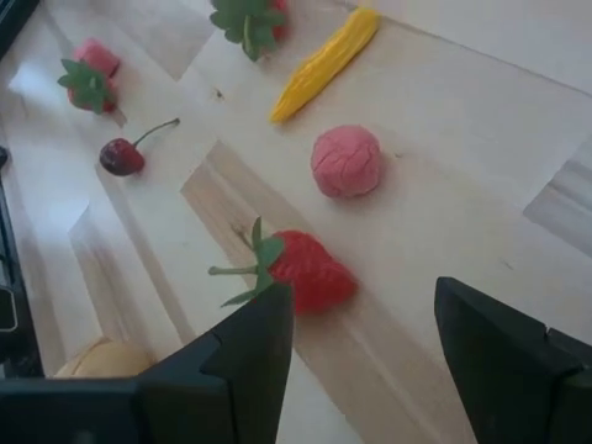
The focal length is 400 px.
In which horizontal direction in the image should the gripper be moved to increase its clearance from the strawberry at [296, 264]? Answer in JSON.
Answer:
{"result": "right"}
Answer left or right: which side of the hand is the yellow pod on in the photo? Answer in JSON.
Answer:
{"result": "left"}
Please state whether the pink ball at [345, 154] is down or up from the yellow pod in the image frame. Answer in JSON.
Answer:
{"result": "down"}
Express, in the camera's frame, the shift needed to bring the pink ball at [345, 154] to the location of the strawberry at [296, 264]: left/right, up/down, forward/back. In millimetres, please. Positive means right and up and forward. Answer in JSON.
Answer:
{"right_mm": -17, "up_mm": -39, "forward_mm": -10}
